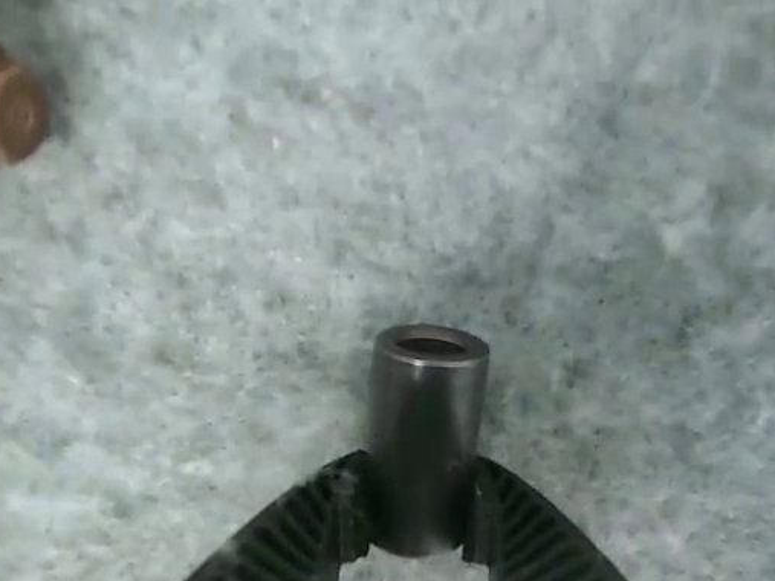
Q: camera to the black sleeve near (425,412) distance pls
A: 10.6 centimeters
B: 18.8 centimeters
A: A
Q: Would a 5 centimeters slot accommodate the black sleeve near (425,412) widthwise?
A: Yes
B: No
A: A
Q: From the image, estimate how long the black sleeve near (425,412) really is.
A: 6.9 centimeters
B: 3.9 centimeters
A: B
